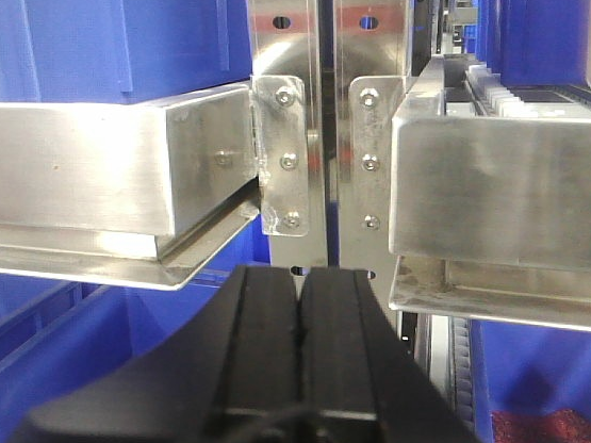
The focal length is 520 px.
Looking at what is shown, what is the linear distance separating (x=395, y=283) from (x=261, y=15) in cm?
19.4

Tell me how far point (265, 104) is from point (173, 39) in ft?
0.395

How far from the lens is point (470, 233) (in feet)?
0.780

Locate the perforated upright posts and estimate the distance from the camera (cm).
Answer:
(372, 56), 33.2 cm

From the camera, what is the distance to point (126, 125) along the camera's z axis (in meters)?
0.253

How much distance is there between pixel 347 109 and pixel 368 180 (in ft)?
0.180

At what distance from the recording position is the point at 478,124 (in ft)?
0.720

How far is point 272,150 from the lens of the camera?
14.92 inches

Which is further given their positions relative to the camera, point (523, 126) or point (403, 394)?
point (523, 126)

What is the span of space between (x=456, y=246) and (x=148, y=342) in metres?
0.807

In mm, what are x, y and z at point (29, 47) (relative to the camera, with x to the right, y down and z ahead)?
(-177, -116, 342)

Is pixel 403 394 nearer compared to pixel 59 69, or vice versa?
pixel 403 394

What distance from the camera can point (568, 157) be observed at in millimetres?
219

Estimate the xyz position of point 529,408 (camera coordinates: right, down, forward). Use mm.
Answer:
(376, 300, 875)

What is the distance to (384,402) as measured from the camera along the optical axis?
71mm

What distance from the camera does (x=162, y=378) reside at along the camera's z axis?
0.230ft

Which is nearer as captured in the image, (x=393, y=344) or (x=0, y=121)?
(x=393, y=344)

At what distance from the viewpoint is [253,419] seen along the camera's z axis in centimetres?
6.9
